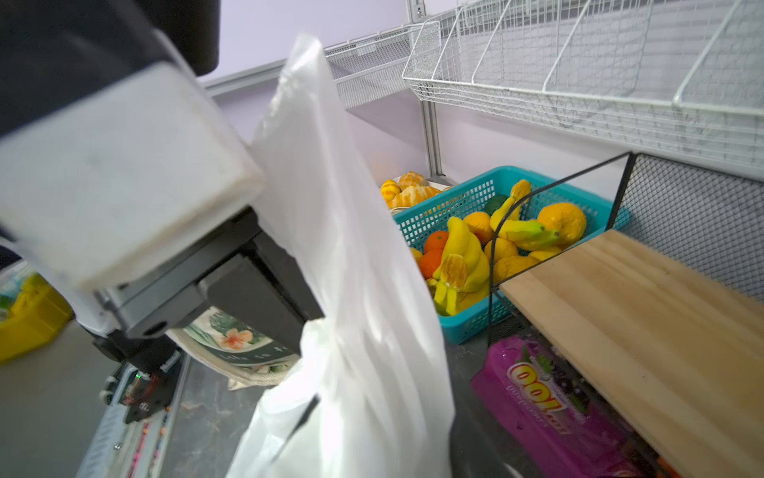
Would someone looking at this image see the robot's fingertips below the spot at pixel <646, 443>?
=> No
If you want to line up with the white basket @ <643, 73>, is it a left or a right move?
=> Right
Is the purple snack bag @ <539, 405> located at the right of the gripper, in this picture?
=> Yes
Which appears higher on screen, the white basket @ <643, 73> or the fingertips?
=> The white basket @ <643, 73>
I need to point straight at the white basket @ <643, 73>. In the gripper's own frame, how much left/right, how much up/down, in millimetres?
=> 315 mm to the right; 100 mm up
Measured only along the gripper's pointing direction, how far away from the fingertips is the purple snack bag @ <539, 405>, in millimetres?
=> 102 mm
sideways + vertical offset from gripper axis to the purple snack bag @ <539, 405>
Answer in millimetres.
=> 155 mm to the right; 179 mm down
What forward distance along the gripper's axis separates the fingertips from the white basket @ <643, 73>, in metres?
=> 0.303 m
